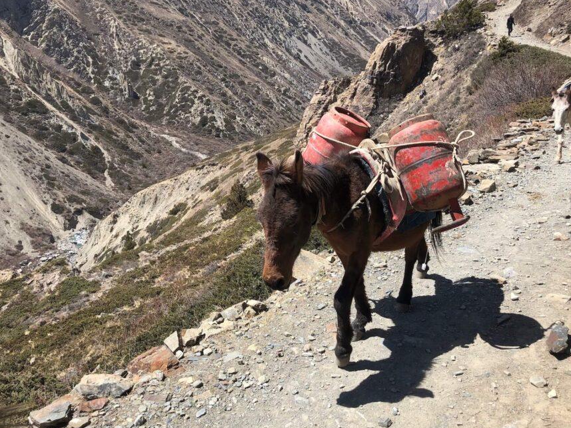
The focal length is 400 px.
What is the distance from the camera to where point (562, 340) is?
13.8ft

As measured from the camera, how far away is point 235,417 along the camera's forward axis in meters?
4.67

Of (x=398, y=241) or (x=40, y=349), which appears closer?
(x=398, y=241)

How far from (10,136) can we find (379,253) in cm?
8259

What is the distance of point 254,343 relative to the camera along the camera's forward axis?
6.01m

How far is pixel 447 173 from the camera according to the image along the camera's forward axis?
4.87 meters

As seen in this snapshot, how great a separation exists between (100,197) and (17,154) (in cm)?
1541

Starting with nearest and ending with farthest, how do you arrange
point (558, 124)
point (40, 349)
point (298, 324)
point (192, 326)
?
point (298, 324), point (192, 326), point (558, 124), point (40, 349)

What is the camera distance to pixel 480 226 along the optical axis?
783 cm

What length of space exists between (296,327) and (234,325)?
1.15m

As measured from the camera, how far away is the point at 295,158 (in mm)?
3689

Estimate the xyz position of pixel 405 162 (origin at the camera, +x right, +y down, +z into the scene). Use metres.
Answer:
(1.53, -0.65, 5.01)

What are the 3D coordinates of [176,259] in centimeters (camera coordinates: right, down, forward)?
(-493, 206, 1835)

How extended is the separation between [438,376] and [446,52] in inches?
1201

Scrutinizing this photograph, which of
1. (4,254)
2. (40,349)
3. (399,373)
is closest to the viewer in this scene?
(399,373)

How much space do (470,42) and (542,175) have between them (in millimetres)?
22629

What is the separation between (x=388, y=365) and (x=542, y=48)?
26.0 m

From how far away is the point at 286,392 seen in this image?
16.0ft

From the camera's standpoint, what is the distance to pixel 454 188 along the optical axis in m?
4.86

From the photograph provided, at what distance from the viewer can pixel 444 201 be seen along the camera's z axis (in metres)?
4.89

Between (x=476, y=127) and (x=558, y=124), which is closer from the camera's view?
(x=558, y=124)

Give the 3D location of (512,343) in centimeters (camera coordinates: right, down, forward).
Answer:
(268, 152, 464)

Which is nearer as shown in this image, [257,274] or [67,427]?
[67,427]
